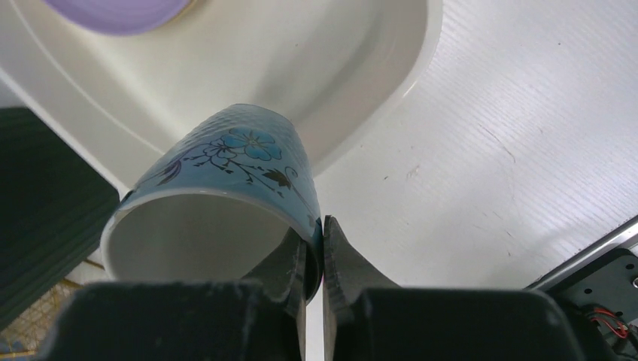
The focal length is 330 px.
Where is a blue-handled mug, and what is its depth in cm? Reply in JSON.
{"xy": [205, 216], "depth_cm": 16.3}
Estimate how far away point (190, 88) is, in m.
0.303
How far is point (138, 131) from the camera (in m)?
0.302
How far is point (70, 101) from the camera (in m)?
0.268
